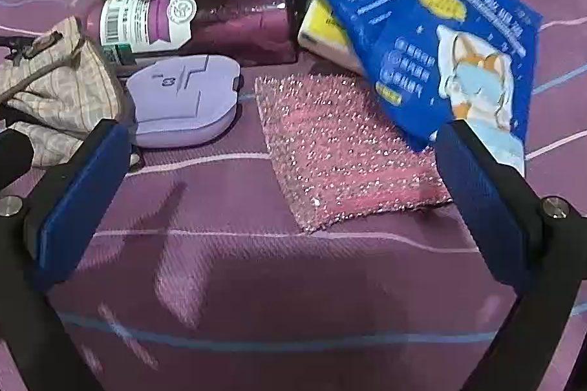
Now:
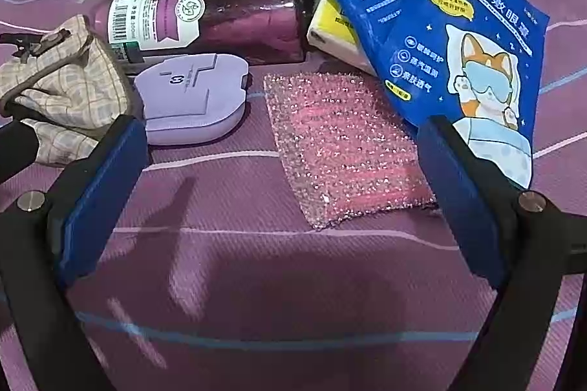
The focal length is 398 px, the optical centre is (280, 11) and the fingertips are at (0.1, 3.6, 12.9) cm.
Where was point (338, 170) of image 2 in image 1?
[328, 173]
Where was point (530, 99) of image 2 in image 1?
[523, 100]
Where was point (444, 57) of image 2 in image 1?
[435, 59]
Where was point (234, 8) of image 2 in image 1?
[225, 9]
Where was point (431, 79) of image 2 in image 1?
[422, 81]
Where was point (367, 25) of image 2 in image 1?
[358, 27]
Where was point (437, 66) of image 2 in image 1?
[429, 68]
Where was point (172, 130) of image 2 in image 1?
[164, 133]
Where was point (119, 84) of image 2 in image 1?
[111, 87]
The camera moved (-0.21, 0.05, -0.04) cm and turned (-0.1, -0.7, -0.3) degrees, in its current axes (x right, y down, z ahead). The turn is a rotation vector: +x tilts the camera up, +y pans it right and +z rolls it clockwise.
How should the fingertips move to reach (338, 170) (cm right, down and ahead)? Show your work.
Match in image 1: (328, 173)
Lens distortion: small
With the camera's turn undone = (328, 173) rotated by (0.1, 0.7, 0.3) degrees = (332, 173)
Disparity in x = 332 − 338 = -6 px, too small to triangulate
Depth by eye ≈ 13.6 cm
Right of the camera ≈ 2.1 cm
Down from the camera ≈ 5.8 cm
Offset = (right, down, depth) − fingertips = (2.1, 5.8, 13.6) − (0.1, 3.6, 12.9) = (2.0, 2.2, 0.7) cm
Between the fingers? no
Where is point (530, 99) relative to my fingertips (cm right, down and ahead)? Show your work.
Match in image 1: (523, 100)
Lens distortion: too large to triangulate
Depth by eye ≈ 17.1 cm
Right of the camera ≈ 12.8 cm
Down from the camera ≈ 4.6 cm
Offset = (right, down, depth) − fingertips = (12.8, 4.6, 17.1) − (0.1, 3.6, 12.9) = (12.7, 1.0, 4.2) cm
Between the fingers? no
